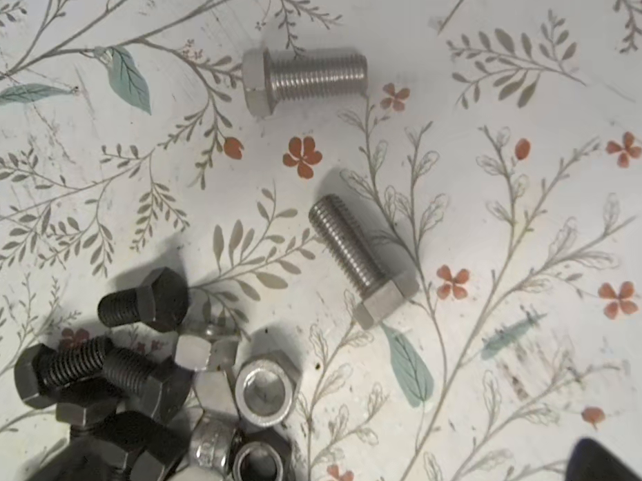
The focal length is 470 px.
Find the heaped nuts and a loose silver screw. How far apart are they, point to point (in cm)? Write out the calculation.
Heaped nuts: pixel (264, 390), depth ≈ 18.5 cm
Loose silver screw: pixel (360, 261), depth ≈ 17.8 cm
Difference in the image plane ≈ 6.2 cm
Depth difference = 18.5 − 17.8 = 0.7 cm
Total distance = √(difference in the image plane² + depth difference²) = √(6.2² + 0.7²) = 6.2 cm
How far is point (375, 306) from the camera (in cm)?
16.9
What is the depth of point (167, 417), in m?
0.183
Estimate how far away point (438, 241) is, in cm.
19.0
